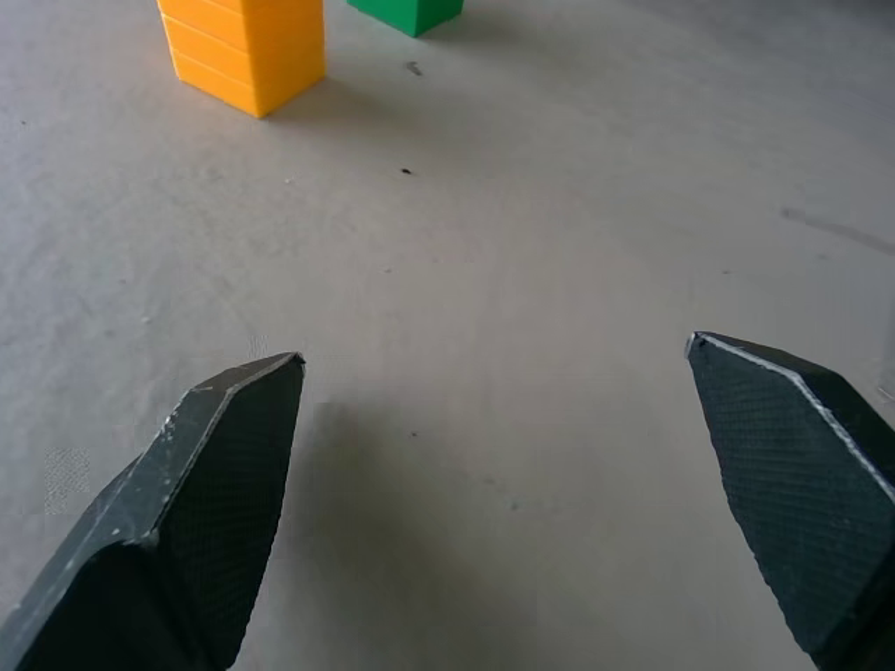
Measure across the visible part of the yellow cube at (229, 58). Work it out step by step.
Actual size ≈ 4.5 cm
Endpoints: (172, 58), (323, 58)
Size in the image = 323 − 172 = 151 px
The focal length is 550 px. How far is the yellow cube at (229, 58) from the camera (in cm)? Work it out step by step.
Distance = focal length × actual size ÷ size in the image = 550 × 4.5 ÷ 151 = 16.4 cm
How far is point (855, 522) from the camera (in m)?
0.061
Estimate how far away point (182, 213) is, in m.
0.138
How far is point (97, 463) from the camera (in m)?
0.097
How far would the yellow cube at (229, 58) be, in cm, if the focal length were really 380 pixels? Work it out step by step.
Distance = focal length × actual size ÷ size in the image = 380 × 4.5 ÷ 151 = 11.3 cm
